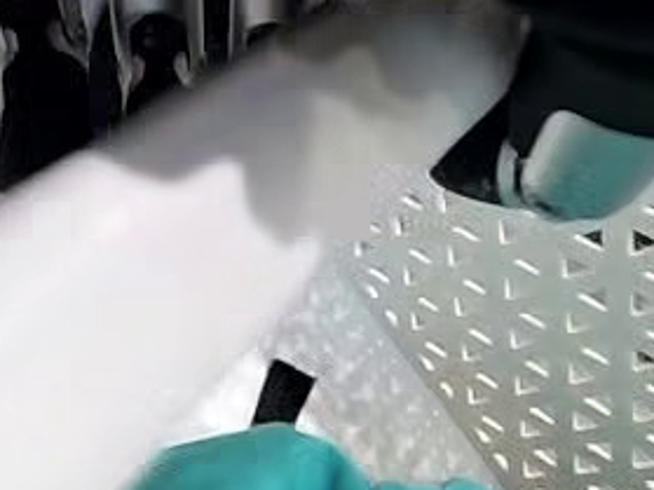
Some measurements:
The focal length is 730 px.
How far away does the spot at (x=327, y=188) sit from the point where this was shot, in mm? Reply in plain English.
The range from the camera to the spot at (x=327, y=188) is 86 mm.
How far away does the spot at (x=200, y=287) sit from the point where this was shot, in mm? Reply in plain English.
The range from the camera to the spot at (x=200, y=287) is 76 mm.
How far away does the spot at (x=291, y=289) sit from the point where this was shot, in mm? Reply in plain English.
The range from the camera to the spot at (x=291, y=289) is 86 mm.
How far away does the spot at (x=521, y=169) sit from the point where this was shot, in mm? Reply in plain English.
The range from the camera to the spot at (x=521, y=169) is 113 mm.
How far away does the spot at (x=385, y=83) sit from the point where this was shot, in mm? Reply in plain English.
The range from the camera to the spot at (x=385, y=83) is 90 mm.
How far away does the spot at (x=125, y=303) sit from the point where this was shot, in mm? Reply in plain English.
The range from the camera to the spot at (x=125, y=303) is 70 mm.
